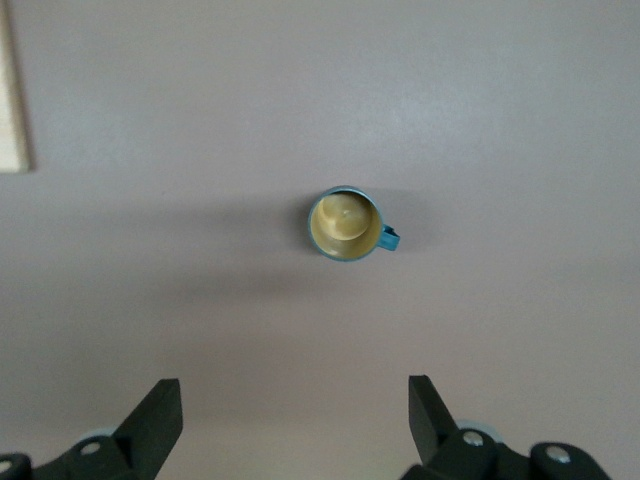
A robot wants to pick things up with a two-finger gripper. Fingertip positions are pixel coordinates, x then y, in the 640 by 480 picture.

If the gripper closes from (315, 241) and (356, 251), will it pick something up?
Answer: No

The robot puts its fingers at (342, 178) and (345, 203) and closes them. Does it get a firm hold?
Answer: Yes

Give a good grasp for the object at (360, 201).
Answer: [[358, 229], [368, 258]]

